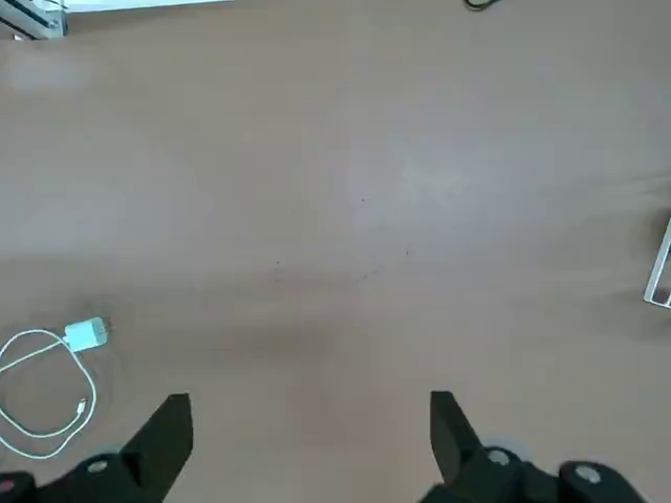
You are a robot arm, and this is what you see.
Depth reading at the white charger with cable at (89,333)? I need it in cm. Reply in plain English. The white charger with cable at (89,333) sits about 59.9 cm away.
